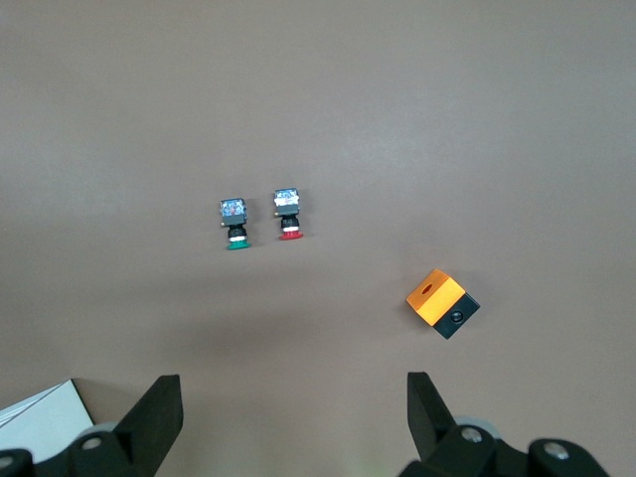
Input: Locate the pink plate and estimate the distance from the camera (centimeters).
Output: I don't see any pink plate in this image.
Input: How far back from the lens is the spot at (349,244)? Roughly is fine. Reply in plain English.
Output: The spot at (349,244) sits about 63 cm away.
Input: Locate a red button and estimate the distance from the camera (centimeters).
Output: (289,213), 60 cm
